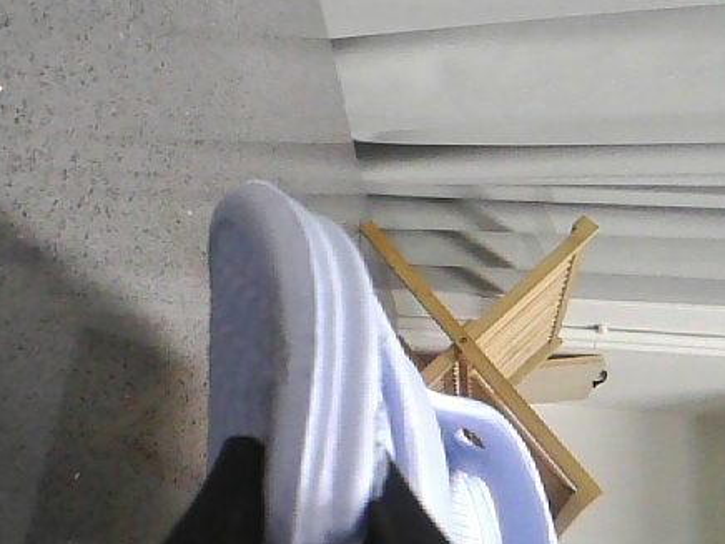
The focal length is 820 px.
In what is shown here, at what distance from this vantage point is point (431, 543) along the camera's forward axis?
88 mm

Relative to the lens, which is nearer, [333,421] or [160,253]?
[333,421]

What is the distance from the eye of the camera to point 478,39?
771mm

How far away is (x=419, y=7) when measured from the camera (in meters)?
0.706

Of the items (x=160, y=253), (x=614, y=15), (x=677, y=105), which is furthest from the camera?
(x=677, y=105)

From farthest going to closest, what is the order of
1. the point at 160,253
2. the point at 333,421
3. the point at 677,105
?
the point at 677,105
the point at 160,253
the point at 333,421

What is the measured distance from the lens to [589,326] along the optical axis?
1.418 metres

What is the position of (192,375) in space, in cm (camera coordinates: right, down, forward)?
(-9.3, 5.7, 44.4)

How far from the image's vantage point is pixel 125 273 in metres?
0.353

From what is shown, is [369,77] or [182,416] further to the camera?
[369,77]

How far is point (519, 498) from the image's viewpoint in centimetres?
26.7

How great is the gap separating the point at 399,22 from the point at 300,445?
68.0cm

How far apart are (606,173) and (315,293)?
89.4 cm

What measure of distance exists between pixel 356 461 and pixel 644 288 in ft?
4.058

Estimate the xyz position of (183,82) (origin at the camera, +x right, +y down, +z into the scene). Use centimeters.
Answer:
(-9.0, -9.5, 40.7)

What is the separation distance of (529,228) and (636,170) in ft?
0.703

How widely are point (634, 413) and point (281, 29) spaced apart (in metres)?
1.539

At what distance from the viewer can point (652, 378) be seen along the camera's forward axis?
64.79 inches

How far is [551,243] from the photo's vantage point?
3.801ft

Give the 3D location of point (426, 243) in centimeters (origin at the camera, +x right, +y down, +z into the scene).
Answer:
(9.3, -4.1, 120.0)

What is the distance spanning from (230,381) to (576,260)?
37.12 inches

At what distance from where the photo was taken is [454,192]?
1066 millimetres

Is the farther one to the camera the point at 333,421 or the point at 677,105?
the point at 677,105
